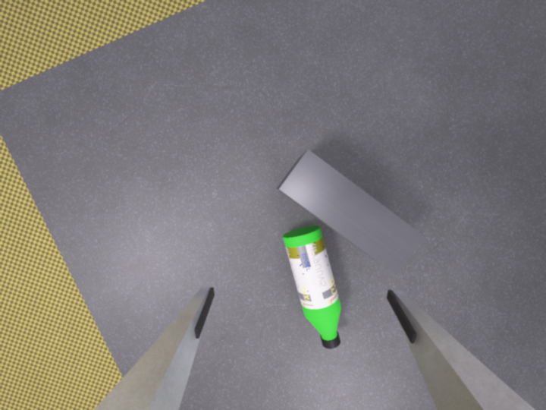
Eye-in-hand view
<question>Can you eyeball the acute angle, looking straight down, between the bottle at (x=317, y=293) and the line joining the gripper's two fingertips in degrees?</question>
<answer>75 deg</answer>
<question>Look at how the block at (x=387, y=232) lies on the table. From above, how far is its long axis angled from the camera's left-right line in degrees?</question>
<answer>36 deg</answer>
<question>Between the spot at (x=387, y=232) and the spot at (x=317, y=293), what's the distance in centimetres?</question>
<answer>13 cm</answer>
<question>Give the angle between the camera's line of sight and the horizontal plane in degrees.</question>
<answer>86 deg</answer>
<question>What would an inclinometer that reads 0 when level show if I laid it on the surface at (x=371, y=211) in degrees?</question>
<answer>0 deg</answer>
